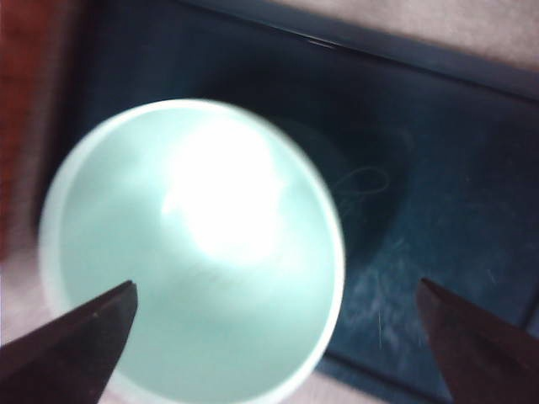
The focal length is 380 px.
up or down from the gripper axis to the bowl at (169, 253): Down.
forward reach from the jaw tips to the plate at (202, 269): 73 mm.
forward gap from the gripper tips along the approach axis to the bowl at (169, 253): 76 mm.
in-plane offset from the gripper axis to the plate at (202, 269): Left by 41 mm and down by 36 mm.
